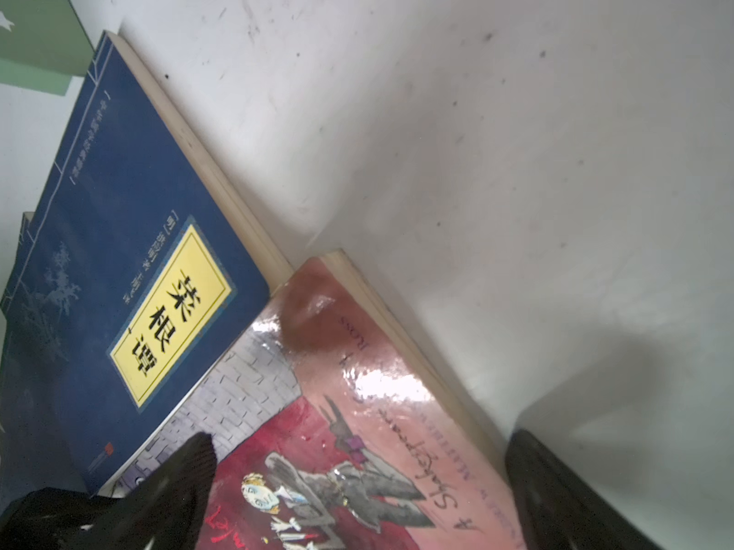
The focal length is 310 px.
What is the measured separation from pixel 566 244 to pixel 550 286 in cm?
1.1

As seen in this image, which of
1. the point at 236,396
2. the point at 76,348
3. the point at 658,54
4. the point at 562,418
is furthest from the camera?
the point at 76,348

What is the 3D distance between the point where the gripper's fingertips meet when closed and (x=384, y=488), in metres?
0.027

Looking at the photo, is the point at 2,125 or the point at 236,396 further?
the point at 2,125

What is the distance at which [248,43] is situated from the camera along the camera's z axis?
4.02 inches

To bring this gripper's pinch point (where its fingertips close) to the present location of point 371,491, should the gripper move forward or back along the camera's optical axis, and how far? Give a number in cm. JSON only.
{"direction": "forward", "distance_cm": 1.8}

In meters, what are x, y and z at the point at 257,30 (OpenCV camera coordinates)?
(-0.036, -0.075, 0.099)

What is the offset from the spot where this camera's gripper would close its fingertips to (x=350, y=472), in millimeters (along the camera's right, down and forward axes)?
(-5, 19, 19)

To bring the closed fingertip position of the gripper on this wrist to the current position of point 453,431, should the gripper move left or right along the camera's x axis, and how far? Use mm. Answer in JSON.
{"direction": "right", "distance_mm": 28}

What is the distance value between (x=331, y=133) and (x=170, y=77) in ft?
0.252

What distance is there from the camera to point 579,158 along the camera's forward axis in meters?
0.074

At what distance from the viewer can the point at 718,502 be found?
7.9 centimetres

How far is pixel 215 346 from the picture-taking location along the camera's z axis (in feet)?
0.389

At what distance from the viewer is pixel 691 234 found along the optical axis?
0.228 feet

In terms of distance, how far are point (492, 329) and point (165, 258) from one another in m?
0.124

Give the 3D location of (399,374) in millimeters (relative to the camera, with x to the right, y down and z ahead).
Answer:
(10, 29, 97)

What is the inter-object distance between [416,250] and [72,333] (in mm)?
187

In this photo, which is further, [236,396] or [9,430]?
[9,430]

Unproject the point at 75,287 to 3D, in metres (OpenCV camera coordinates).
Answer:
(-0.147, 0.006, 0.152)

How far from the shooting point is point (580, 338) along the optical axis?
0.083 meters

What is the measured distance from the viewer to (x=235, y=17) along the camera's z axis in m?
0.102

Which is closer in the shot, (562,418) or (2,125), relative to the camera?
(562,418)

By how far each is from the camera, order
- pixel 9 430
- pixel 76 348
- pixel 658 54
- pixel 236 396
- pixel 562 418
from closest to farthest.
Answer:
pixel 658 54, pixel 562 418, pixel 236 396, pixel 76 348, pixel 9 430

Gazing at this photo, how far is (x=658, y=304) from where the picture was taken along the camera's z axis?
7.5 centimetres

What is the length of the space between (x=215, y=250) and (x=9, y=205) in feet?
0.676

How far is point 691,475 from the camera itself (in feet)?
0.263

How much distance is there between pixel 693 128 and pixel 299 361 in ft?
0.384
